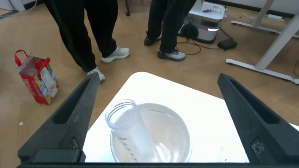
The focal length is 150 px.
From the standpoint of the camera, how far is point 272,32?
1.956 m

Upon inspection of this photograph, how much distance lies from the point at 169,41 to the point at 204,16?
0.584 metres

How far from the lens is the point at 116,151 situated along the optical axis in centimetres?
13.1

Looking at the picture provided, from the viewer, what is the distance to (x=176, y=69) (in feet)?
4.551

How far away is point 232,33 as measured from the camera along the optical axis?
6.199 ft

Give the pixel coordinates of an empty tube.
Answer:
(131, 128)

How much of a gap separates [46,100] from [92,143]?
100.6cm

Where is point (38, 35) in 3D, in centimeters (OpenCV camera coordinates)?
(-119.0, -51.9, 163.2)

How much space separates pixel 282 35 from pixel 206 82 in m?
0.652

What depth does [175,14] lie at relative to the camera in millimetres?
1106

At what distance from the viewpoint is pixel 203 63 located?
1.455 metres

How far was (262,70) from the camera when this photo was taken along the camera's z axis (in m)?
1.392

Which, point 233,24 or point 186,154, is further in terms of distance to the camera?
point 233,24

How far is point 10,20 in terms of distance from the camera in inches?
72.21

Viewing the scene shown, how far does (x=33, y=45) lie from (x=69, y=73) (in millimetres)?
621

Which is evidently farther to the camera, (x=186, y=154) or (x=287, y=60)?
(x=287, y=60)

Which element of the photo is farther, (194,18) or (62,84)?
(194,18)

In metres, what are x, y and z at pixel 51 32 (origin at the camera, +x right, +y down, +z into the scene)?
(-1.081, -0.573, 1.687)
